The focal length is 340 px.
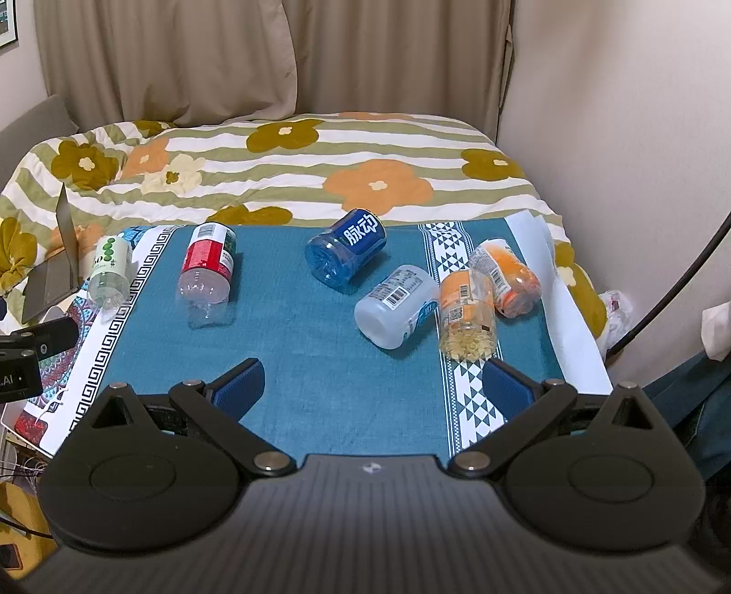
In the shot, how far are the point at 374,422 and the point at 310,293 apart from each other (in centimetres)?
17.2

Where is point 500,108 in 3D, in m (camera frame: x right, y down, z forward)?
(0.553, -0.749, 1.235)

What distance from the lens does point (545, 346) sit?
1.140 feet

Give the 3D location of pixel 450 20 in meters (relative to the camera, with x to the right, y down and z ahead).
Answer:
(0.323, -1.062, 1.031)

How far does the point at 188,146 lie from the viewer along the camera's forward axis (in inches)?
41.14

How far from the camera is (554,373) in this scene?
32.2 centimetres

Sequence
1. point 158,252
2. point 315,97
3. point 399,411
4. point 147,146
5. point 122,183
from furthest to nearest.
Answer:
point 315,97
point 147,146
point 122,183
point 158,252
point 399,411

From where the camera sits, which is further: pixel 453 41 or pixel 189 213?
pixel 453 41

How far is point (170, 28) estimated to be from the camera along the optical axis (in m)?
0.938

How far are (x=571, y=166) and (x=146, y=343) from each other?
1099 mm

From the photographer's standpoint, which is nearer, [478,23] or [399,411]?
[399,411]

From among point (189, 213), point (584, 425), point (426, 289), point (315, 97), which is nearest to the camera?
point (584, 425)

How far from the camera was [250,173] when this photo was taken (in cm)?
93.0

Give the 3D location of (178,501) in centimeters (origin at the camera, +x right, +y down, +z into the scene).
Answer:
(-3.2, 3.6, 4.1)

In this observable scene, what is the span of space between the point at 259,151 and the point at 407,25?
787mm

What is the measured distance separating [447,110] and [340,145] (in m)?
0.648

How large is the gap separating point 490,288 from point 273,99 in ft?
4.138

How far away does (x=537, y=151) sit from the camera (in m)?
1.027

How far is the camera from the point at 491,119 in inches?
49.92

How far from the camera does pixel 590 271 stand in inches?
32.30

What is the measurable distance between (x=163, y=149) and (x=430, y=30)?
1138mm

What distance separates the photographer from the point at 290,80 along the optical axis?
3.598ft

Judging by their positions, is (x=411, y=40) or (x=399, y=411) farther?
(x=411, y=40)
